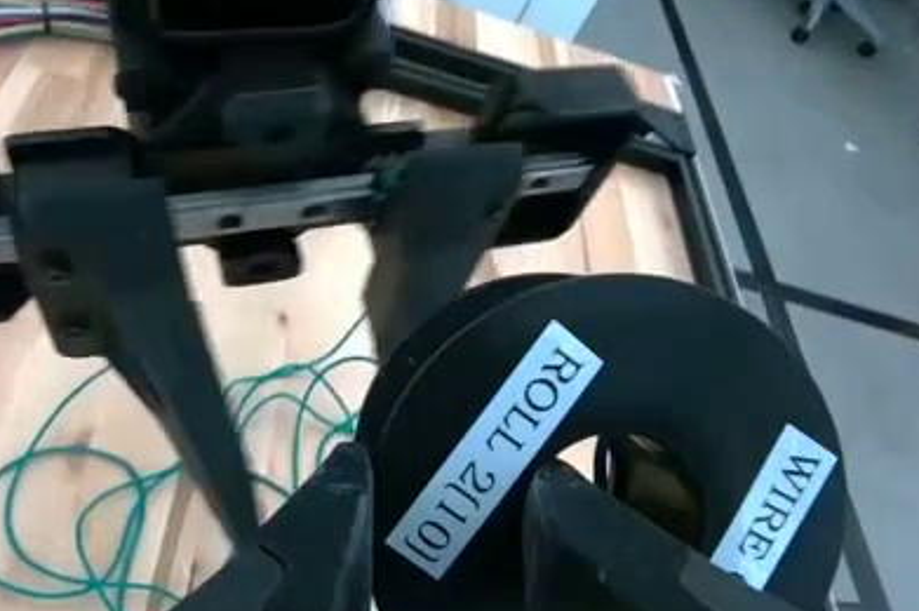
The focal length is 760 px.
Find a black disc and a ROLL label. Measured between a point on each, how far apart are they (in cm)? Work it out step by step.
Black disc: pixel (703, 386), depth ~ 10.5 cm
ROLL label: pixel (530, 405), depth ~ 10.2 cm
Difference in the image plane ~ 2.5 cm
Depth difference = 10.5 - 10.2 = 0.3 cm
Straight-line distance = sqrt(difference in the image plane**2 + depth difference**2) = sqrt(2.5**2 + 0.3**2) = 2.5 cm
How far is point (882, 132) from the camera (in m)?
2.749
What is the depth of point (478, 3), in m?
1.971
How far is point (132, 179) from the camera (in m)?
0.143
